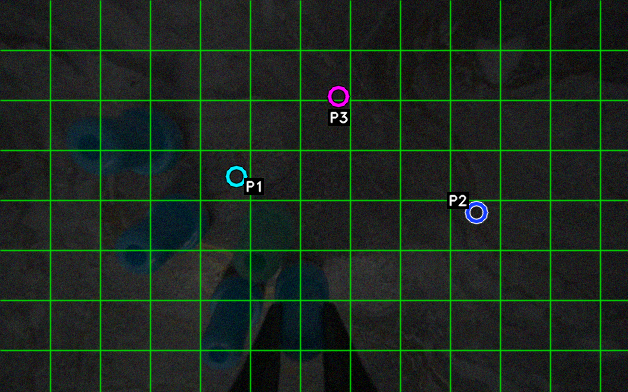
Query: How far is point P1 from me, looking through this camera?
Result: About 4.3in.
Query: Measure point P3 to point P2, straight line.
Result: About 3.6in.
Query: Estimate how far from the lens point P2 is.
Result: About 4.5in.
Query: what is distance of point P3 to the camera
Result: About 4.0in.
